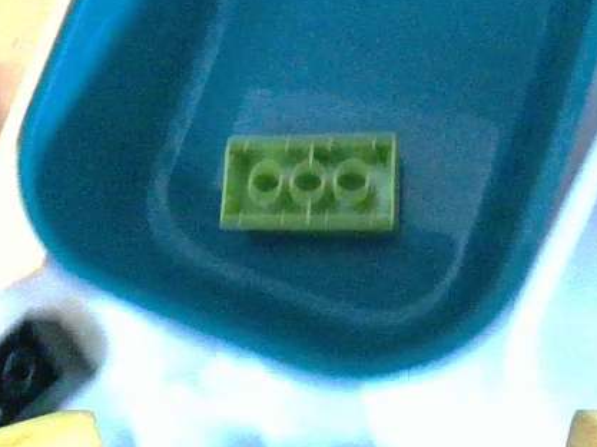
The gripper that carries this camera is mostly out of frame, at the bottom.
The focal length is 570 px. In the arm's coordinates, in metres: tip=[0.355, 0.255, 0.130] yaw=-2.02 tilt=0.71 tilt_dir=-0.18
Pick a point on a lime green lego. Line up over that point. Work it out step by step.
Lime green lego: at (304, 184)
Where the gripper would land: (405, 394)
Gap right in the picture ≈ -0.032 m
Gap up in the picture ≈ 0.076 m
Picture right, in the arm's axes = (cos(yaw), sin(yaw)) = (cos(-2.02), sin(-2.02)) = (-0.434, -0.901)
Picture up, in the arm's axes = (-sin(yaw), cos(yaw)) = (0.901, -0.434)
Move = gap right × picture right + gap up × picture up = -0.032 × (-0.434, -0.901) + 0.076 × (0.901, -0.434) = (0.082, -0.004) m
Target = tip + move = (0.355, 0.255) + (0.082, -0.004) = (0.437, 0.251) m
Length of the move = √(0.082² + (-0.004)²) = 0.082 m
Already lined up (within 0.02 m)? 0.082 ≥ 0.02, so no
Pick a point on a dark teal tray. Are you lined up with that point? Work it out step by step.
Dark teal tray: at (431, 12)
Where the gripper would land: (405, 394)
Gap right in the picture ≈ 0.017 m
Gap up in the picture ≈ 0.151 m
Picture right, in the arm's axes = (cos(yaw), sin(yaw)) = (cos(-2.02), sin(-2.02)) = (-0.434, -0.901)
Picture up, in the arm's axes = (-sin(yaw), cos(yaw)) = (0.901, -0.434)
Move = gap right × picture right + gap up × picture up = 0.017 × (-0.434, -0.901) + 0.151 × (0.901, -0.434) = (0.129, -0.081) m
Target = tip + move = (0.355, 0.255) + (0.129, -0.081) = (0.484, 0.174) m
Length of the move = √(0.129² + (-0.081)²) = 0.152 m
Lined up (within 0.02 m)? 0.152 ≥ 0.02, so no
